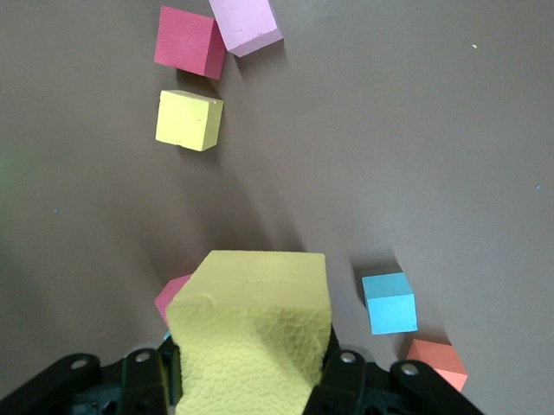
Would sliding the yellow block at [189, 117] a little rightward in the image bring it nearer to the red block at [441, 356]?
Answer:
yes
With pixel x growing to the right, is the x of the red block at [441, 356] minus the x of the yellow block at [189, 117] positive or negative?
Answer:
positive
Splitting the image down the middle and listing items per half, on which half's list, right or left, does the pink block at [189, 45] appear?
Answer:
left
